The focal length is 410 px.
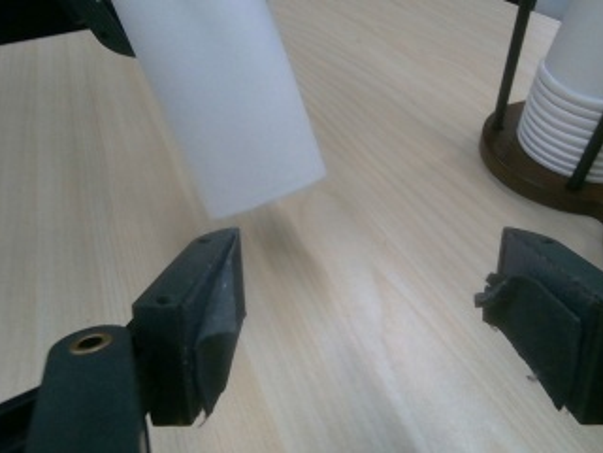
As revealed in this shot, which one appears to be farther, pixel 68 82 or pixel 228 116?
pixel 68 82

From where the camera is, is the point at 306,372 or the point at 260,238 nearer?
the point at 306,372

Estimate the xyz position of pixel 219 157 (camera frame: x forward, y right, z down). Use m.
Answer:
(0.156, -0.030, -0.026)

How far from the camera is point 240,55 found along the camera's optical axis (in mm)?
143

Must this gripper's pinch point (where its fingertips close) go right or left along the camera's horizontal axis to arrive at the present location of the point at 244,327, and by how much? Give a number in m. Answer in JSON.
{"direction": "left", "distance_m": 0.042}

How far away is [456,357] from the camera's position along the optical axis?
0.528 ft

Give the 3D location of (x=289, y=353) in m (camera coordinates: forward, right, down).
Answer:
(0.170, -0.005, 0.053)

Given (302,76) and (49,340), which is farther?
(302,76)

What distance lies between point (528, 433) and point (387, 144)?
0.183 metres

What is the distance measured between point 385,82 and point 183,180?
18.0cm

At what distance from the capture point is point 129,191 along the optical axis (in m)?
0.257

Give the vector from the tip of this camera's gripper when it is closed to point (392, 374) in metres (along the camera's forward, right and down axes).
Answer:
(0.048, 0.019, 0.052)

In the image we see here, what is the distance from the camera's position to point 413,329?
172mm

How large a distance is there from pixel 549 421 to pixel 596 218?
0.120m

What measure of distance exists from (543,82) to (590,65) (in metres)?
0.028

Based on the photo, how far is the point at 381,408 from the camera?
15.0 centimetres

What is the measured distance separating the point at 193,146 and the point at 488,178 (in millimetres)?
171

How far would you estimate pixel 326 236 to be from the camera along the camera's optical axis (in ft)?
0.701

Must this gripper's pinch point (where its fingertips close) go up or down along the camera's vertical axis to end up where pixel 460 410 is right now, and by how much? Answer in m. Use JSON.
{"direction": "down", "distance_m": 0.062}

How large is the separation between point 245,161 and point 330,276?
72 millimetres

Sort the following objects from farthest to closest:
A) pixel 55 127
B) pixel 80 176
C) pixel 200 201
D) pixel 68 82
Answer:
pixel 68 82 > pixel 55 127 > pixel 80 176 > pixel 200 201

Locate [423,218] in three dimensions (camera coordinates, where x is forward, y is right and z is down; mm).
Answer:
(217, 66, -5)

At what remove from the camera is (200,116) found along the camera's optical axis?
15.0cm

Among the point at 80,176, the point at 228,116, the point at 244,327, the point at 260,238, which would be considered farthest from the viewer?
the point at 80,176

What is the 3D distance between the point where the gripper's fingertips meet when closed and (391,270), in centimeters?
8.9

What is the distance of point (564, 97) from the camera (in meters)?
0.195

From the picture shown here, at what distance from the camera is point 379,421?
14.7 centimetres
